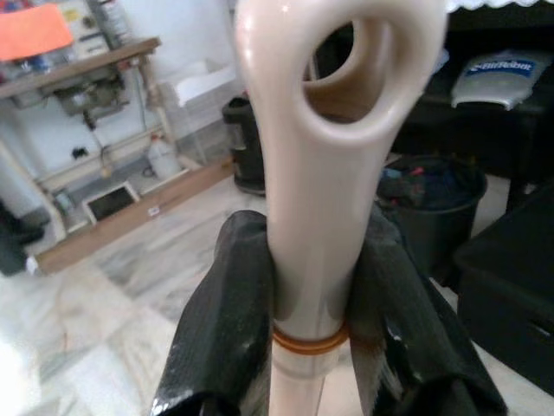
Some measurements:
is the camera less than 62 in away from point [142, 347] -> Yes.
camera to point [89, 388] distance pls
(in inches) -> 39.4 in or so.
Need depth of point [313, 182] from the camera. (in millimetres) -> Its depth is about 62 mm.
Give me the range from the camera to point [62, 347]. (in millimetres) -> Point [62, 347] sits about 1150 mm away.
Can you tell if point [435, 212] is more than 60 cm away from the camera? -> Yes.
